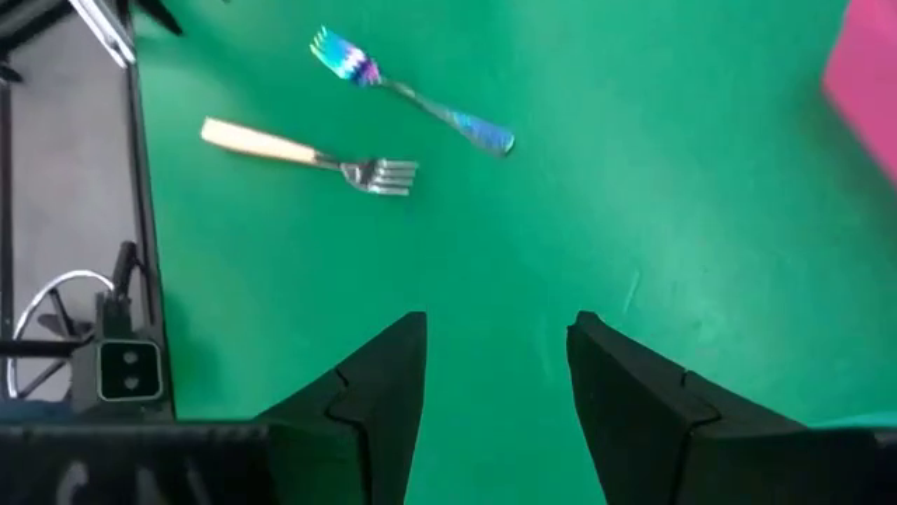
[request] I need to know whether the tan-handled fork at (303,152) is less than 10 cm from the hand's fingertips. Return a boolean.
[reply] False
